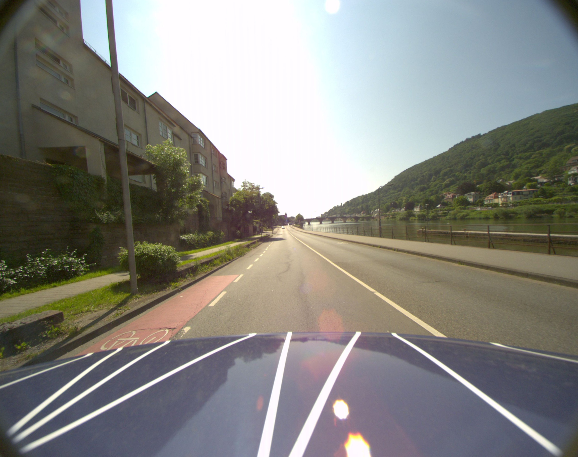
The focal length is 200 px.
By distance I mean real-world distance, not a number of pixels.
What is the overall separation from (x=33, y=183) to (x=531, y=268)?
16.0 m

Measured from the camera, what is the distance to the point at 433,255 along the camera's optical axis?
9483mm

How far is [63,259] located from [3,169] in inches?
122

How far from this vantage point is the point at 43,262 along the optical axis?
5995 mm

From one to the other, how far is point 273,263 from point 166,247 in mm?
7417

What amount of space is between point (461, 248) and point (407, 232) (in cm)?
477

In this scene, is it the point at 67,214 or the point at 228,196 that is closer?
the point at 67,214

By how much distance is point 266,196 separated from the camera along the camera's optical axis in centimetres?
3493

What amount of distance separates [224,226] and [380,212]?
1971 cm

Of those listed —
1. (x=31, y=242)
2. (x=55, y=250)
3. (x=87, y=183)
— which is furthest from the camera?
(x=87, y=183)

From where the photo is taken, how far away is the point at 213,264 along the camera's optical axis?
905 centimetres

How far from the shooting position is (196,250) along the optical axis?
1649 centimetres

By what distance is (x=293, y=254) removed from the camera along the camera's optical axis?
12.9 m

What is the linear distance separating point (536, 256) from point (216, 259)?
12.9m

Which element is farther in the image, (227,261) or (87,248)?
(227,261)

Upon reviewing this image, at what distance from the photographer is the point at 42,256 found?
593cm

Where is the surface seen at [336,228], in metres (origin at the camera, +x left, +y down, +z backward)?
(-7.96, -0.42, -34.75)

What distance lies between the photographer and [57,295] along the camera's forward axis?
5213 millimetres

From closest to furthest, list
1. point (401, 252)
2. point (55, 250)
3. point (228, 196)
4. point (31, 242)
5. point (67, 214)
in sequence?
1. point (31, 242)
2. point (55, 250)
3. point (67, 214)
4. point (401, 252)
5. point (228, 196)

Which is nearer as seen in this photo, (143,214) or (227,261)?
(227,261)

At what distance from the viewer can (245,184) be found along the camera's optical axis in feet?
138

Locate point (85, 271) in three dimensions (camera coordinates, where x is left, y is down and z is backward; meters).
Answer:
(7.71, 1.54, -7.67)

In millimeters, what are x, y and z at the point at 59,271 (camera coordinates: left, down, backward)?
(6717, 1197, -5913)
